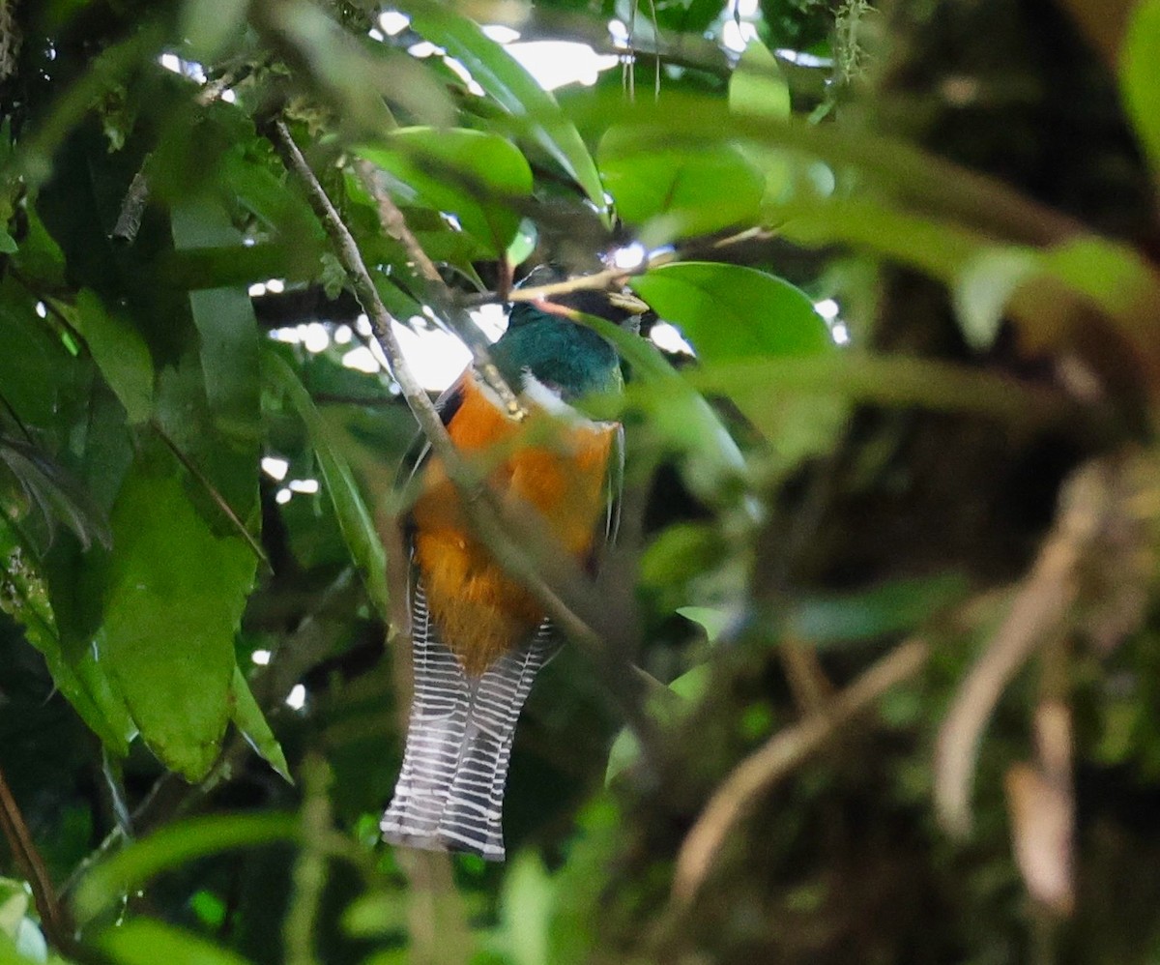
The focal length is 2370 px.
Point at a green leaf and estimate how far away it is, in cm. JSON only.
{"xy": [172, 615], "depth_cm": 81.2}
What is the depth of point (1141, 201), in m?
0.48
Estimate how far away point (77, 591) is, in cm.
81.9
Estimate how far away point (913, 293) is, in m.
0.49
